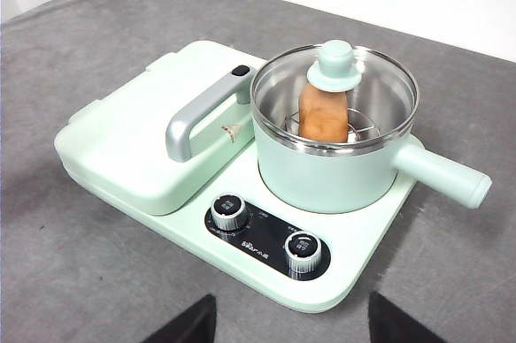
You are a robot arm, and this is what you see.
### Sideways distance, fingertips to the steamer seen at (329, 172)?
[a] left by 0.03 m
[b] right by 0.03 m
[b]

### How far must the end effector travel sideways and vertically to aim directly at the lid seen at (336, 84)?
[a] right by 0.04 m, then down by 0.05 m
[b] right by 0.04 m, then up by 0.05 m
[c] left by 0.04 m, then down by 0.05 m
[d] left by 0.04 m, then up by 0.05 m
[b]

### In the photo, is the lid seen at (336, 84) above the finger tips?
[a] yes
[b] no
[a]

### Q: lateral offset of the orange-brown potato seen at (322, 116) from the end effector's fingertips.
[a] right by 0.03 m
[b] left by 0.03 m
[a]

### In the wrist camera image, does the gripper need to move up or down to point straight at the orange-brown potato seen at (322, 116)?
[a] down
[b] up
[b]

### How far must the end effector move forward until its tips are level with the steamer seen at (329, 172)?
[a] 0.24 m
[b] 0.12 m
[a]

